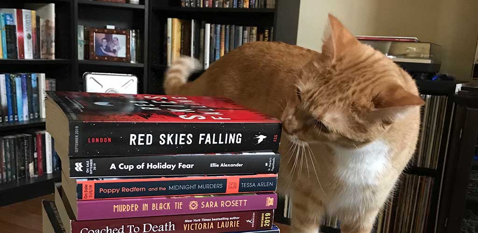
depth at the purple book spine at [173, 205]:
20.9 inches
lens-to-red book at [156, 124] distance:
19.9 inches
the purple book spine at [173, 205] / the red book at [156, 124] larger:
The red book
